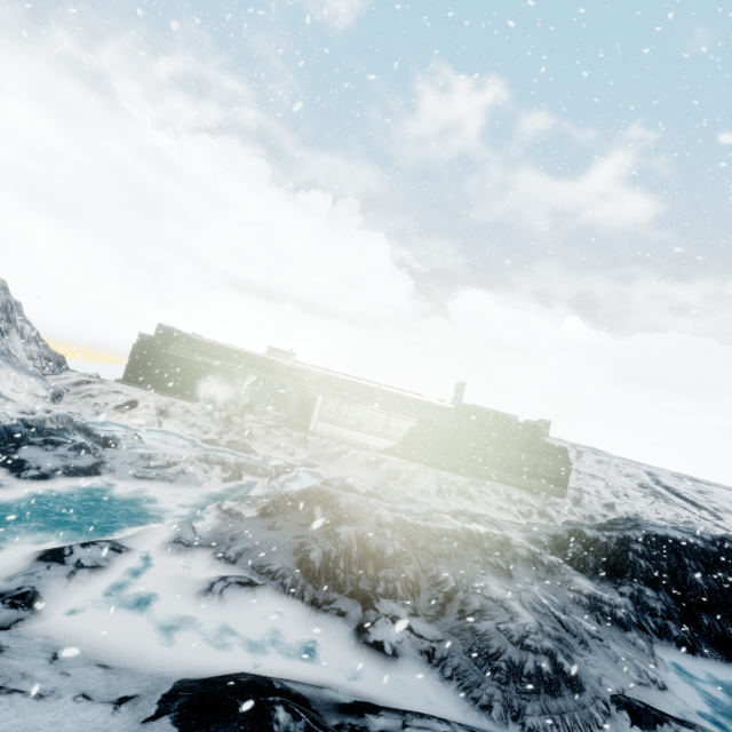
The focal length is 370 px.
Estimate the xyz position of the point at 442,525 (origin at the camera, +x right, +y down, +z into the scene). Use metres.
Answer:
(2.25, 4.71, 10.80)

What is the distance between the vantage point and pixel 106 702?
14.3ft

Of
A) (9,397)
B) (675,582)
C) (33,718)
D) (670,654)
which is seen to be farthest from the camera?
(9,397)

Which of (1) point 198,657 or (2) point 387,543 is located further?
(2) point 387,543

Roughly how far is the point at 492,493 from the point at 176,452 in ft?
57.2

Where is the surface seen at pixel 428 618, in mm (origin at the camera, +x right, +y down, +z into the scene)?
(1351, 5467, 7934)

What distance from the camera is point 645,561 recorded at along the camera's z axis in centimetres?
1288

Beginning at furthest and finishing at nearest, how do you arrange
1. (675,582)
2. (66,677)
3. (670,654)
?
(675,582), (670,654), (66,677)

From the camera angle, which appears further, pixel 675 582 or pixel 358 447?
pixel 358 447

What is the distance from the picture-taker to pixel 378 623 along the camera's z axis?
7.34 meters

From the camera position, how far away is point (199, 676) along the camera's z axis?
5.29 meters

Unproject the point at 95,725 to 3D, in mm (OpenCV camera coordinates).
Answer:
(-2976, 3958, 4027)

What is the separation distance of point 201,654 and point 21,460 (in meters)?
8.66

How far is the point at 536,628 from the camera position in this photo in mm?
7652

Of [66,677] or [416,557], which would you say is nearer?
[66,677]

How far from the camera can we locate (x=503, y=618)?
7.95 meters

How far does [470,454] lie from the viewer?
2566cm

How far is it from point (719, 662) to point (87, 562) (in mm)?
16018

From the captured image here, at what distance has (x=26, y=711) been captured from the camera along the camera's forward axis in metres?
4.00

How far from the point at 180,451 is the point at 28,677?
504 inches

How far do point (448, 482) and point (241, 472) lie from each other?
1240 cm

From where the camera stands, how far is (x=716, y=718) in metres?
7.89

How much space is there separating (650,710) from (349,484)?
1207cm
